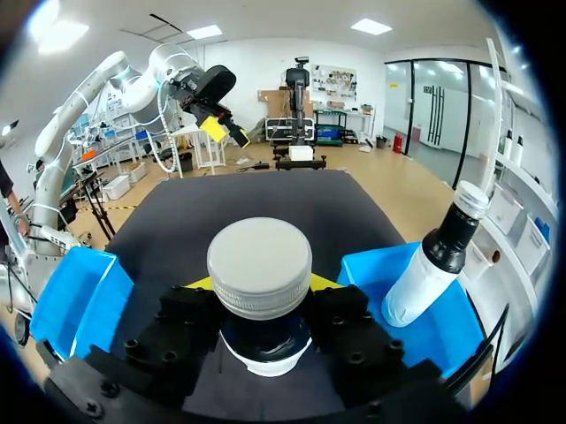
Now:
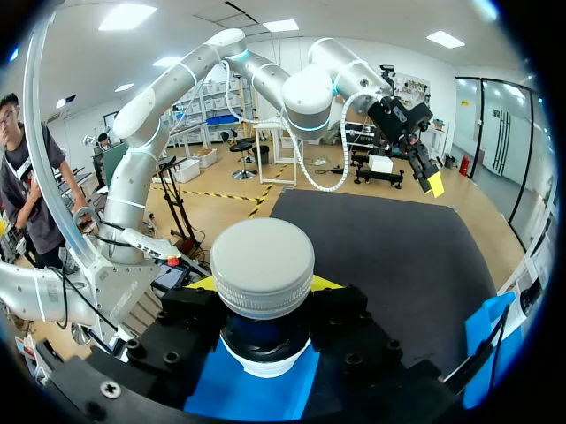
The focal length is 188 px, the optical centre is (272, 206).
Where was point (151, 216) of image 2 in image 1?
[89, 236]
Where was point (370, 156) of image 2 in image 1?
[290, 147]
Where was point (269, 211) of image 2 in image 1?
hidden
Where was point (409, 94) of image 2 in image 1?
[334, 84]
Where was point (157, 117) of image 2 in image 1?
[61, 138]
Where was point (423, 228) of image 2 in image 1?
[286, 190]
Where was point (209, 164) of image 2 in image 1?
[138, 178]
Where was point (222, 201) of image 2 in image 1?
hidden
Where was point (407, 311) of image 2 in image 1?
hidden
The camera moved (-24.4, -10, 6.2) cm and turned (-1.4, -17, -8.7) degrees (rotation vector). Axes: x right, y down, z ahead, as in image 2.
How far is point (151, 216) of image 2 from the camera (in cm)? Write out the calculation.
Same point in image 1: (89, 236)
Lens distortion: too large to triangulate
Depth ~ 182.0 cm
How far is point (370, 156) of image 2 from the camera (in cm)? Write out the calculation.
Same point in image 1: (290, 147)
Lens distortion: too large to triangulate
Depth ~ 217.0 cm
